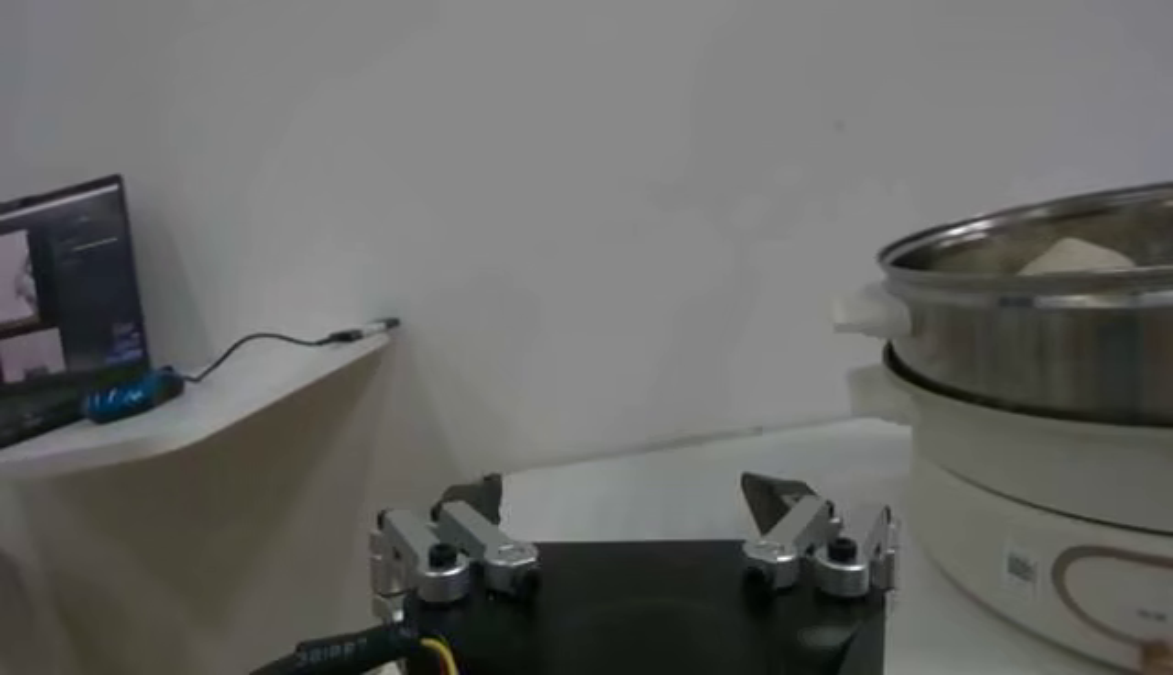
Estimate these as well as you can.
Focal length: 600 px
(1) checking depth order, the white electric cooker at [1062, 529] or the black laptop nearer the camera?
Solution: white electric cooker
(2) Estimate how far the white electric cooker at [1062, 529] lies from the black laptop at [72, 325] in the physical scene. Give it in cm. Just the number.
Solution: 99.2
